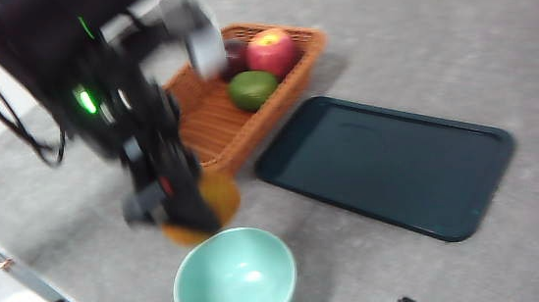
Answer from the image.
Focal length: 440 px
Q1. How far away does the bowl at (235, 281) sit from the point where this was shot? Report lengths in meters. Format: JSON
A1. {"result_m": 0.47}

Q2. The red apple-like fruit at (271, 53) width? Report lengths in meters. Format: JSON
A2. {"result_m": 0.07}

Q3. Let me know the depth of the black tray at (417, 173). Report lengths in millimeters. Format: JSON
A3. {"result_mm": 503}

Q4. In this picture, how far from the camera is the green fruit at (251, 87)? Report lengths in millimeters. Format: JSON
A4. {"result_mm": 598}

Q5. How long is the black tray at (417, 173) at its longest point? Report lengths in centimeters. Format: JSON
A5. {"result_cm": 27}

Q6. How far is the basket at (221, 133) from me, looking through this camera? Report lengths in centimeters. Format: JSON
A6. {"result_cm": 63}

